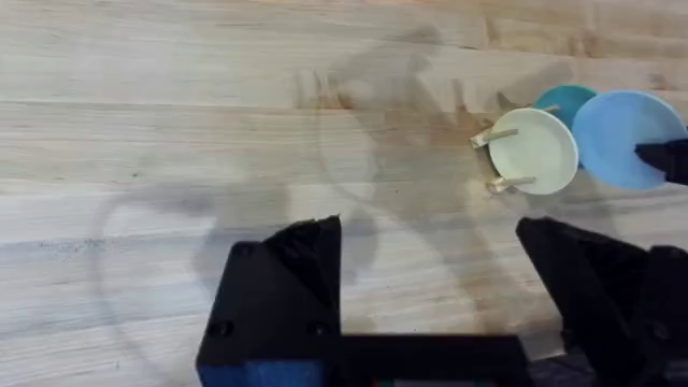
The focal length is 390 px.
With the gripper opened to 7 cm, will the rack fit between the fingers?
no
